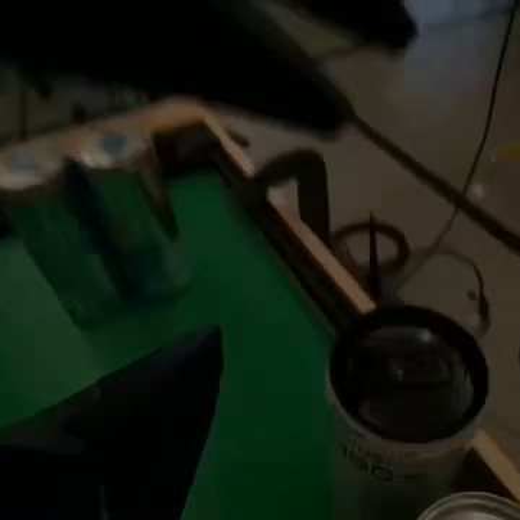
Give me the range from the camera to the can at (117, 159). Answer in a sentence.
=> The distance from the camera to the can at (117, 159) is 30.6 cm.
So how long's the can at (117, 159)? Answer in a sentence.
=> The span of the can at (117, 159) along its longest direction is 13.4 cm.
Is the can at (117, 159) more than 2 cm in width? Write 1 for yes and 0 for no.
=> 1
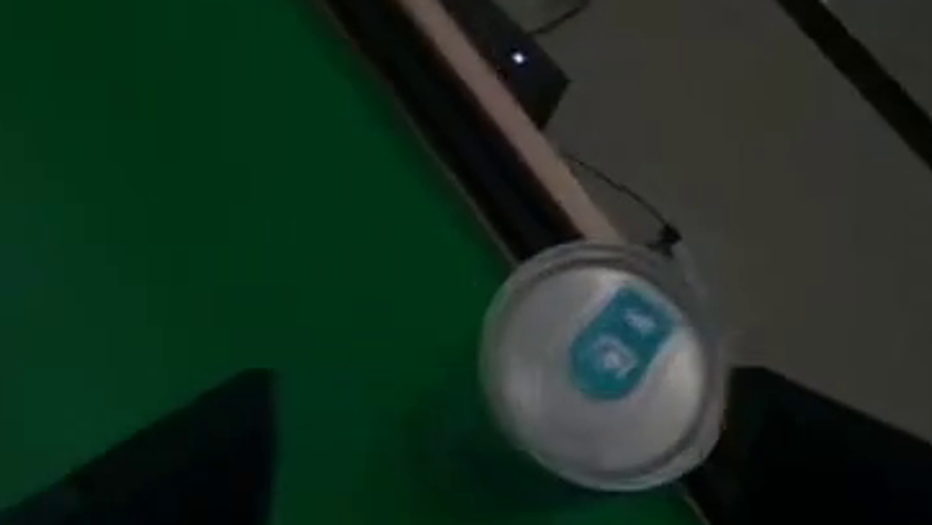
Give me the range from the camera to the can at (603, 356). Answer in a sentence.
=> The distance from the camera to the can at (603, 356) is 17.3 cm.
